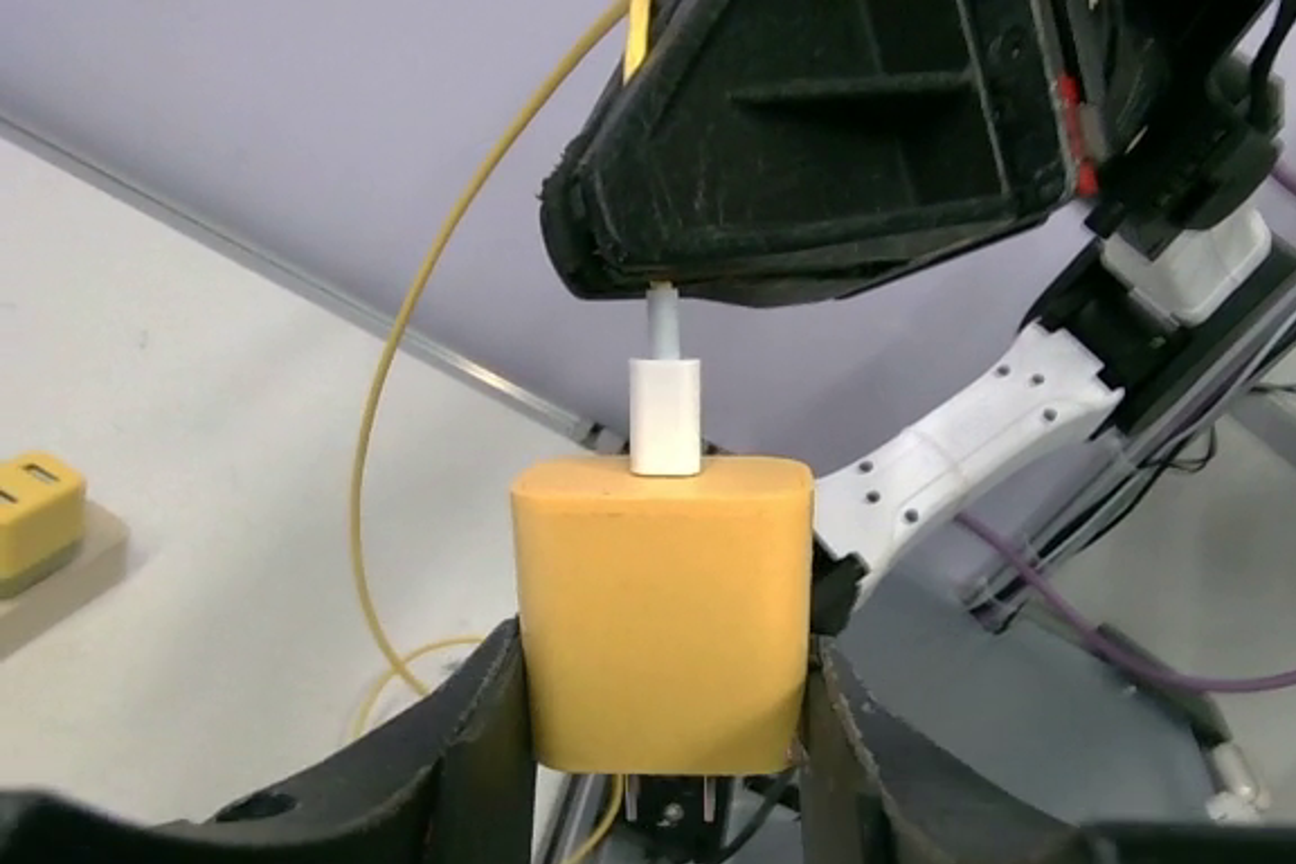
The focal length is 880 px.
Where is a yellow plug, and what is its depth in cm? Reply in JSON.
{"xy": [41, 493], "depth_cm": 34.0}
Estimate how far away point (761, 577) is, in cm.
11.5
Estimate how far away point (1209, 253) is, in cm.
39.9
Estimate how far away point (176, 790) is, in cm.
36.3
